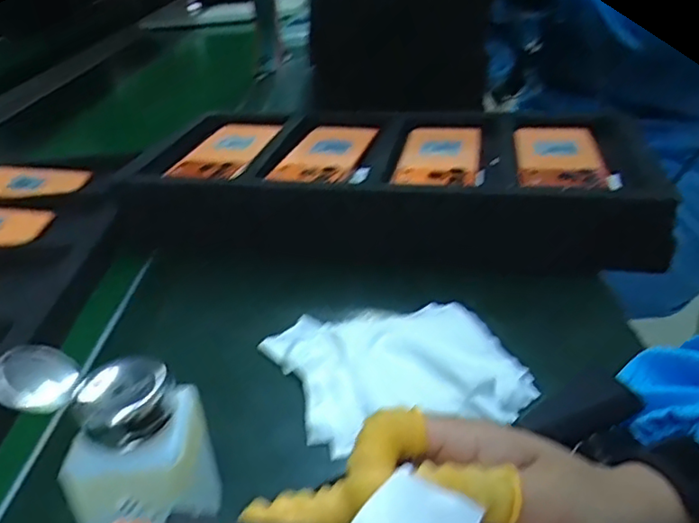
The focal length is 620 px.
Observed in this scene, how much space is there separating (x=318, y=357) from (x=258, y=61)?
0.97 meters

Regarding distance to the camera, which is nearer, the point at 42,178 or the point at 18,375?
the point at 18,375

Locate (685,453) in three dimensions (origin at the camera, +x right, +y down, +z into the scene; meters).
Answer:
(0.137, 0.078, 0.252)

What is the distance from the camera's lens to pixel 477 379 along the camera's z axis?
373mm

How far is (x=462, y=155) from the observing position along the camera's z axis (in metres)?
0.63

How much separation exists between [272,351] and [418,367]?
0.11 m

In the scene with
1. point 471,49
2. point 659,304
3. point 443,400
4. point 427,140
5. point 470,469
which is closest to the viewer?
point 470,469

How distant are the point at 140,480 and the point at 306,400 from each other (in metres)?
0.15

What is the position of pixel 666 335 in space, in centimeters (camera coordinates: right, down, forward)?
(49.5, 11.6, 96.7)

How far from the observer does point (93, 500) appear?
0.851 ft

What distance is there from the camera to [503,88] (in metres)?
2.02

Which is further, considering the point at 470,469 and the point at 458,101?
the point at 458,101

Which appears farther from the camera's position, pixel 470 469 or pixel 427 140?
pixel 427 140

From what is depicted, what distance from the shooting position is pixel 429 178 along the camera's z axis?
1.889 feet

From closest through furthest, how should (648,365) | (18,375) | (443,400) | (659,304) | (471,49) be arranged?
(18,375), (648,365), (443,400), (471,49), (659,304)

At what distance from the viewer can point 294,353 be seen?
1.394 ft

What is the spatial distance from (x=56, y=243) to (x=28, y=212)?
0.09 metres

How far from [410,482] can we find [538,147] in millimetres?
540

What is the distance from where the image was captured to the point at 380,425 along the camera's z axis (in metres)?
0.21

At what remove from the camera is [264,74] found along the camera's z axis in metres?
1.22

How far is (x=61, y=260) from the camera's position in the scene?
53.3cm

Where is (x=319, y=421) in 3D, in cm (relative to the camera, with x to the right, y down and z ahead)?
(-1.8, 9.7, 37.2)

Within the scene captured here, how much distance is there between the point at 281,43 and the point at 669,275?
92.2 cm
